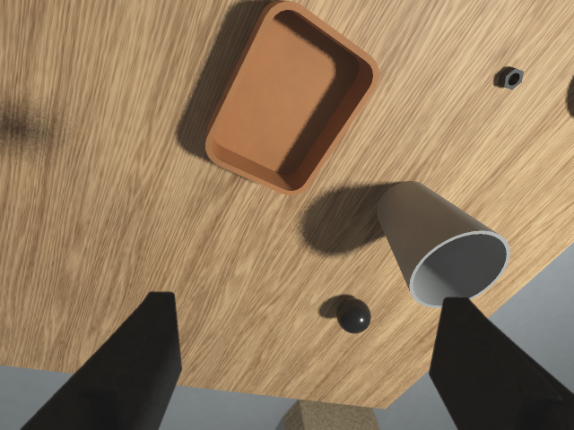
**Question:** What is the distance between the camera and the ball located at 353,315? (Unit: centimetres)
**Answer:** About 39.4 cm

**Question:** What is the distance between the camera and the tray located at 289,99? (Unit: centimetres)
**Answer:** About 27.2 cm

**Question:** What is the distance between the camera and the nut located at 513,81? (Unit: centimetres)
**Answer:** About 29.3 cm

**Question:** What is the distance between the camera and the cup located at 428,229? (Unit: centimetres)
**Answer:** About 26.7 cm

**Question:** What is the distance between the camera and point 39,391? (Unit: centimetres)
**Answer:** About 151.0 cm

